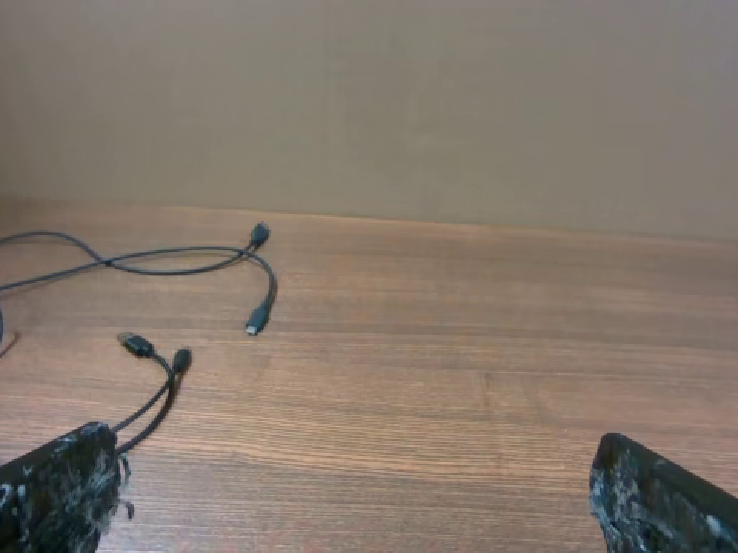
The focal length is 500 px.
For this image, is the spot at pixel <93, 380> less than 27 cm away from the camera? -> No.
For this image, is the spot at pixel <588, 418> less than 20 cm away from the camera? -> No.
For this image, is the spot at pixel <631, 424> less than 20 cm away from the camera? -> No.
For this image, is the spot at pixel <236, 394> less than 15 cm away from the camera? -> No.
For this image, is the spot at pixel <62, 478> less than 10 cm away from the camera? -> Yes.
For this image, is the spot at pixel <581, 105> less than 38 cm away from the camera? -> No.
Depth to the spot at pixel <363, 126>, please. -> 57.3 cm.
